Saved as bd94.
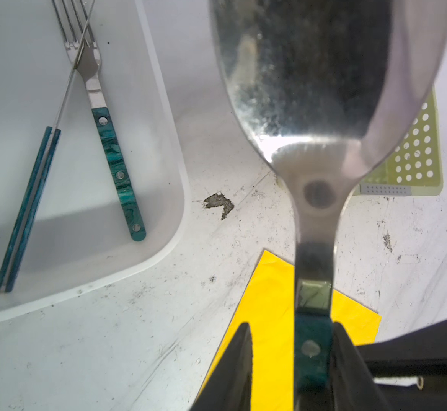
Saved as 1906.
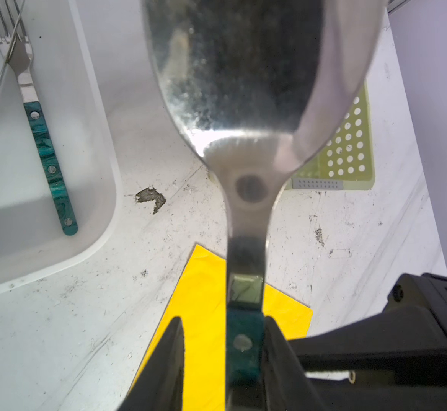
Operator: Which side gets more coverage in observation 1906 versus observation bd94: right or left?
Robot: right
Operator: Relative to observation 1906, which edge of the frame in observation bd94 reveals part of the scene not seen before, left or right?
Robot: left
